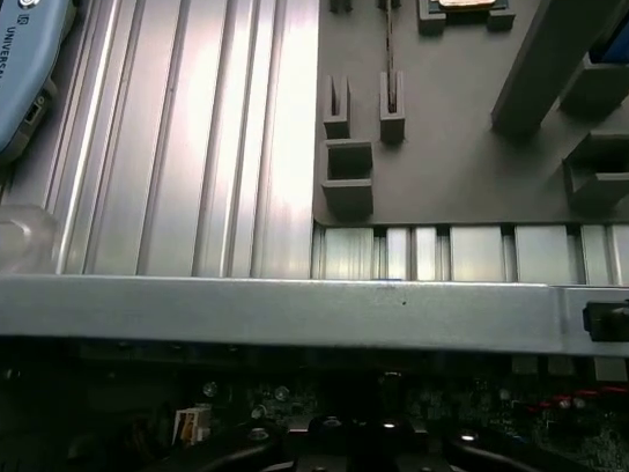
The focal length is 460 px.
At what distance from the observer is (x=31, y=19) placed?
343mm

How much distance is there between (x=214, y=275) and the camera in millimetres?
308

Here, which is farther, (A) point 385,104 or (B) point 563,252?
(A) point 385,104

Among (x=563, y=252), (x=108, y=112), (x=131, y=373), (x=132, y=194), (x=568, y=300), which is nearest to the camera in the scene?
(x=568, y=300)

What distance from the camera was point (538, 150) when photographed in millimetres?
300

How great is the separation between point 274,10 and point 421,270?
0.247 m

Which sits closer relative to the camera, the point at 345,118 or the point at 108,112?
the point at 345,118

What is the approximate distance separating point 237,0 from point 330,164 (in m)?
0.196

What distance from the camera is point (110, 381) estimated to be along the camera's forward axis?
0.654 ft

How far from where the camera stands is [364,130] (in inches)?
12.73

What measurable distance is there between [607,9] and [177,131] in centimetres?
28.0

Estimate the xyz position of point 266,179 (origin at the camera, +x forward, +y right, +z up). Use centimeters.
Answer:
(32.6, -3.4, 4.0)

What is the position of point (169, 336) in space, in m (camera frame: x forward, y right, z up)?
(0.121, -0.038, -0.026)

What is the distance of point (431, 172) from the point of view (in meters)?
0.306

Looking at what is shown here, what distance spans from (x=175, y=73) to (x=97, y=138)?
7.9 centimetres

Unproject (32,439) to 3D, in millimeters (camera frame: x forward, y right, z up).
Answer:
(157, -97, -70)

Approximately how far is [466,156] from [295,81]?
141 millimetres

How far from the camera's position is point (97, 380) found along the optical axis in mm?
190

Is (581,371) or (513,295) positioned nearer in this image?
(513,295)

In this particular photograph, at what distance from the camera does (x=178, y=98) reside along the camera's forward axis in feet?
1.175

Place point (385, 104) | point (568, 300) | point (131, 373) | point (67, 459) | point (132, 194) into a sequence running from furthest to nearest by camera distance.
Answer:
1. point (132, 194)
2. point (385, 104)
3. point (131, 373)
4. point (67, 459)
5. point (568, 300)

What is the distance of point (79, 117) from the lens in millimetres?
363

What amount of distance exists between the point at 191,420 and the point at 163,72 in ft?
0.877
